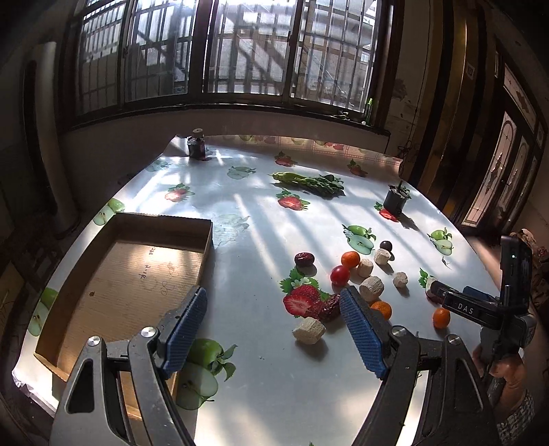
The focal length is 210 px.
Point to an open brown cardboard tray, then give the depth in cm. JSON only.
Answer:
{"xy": [134, 271], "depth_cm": 26.5}

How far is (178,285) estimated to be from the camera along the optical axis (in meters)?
0.265

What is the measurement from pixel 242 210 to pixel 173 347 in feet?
1.209

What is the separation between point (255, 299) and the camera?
0.890 ft

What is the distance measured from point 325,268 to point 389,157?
1.977ft

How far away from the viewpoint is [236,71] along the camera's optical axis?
1.097 metres

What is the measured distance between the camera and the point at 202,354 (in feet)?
0.655

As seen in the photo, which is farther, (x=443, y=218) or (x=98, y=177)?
(x=98, y=177)

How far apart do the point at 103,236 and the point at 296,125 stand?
1.232 m

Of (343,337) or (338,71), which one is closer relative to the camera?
(343,337)

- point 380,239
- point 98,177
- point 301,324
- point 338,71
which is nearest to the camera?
point 301,324

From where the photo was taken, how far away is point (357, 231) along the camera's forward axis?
422 mm

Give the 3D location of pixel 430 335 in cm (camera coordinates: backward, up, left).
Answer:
(-23.2, -16.4, -24.5)

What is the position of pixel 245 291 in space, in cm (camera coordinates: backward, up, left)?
(-27.9, -8.3, 3.8)

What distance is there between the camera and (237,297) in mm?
269

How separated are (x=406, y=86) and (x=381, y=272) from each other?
1488 millimetres

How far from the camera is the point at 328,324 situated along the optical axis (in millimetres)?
250

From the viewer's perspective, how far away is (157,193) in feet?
1.470
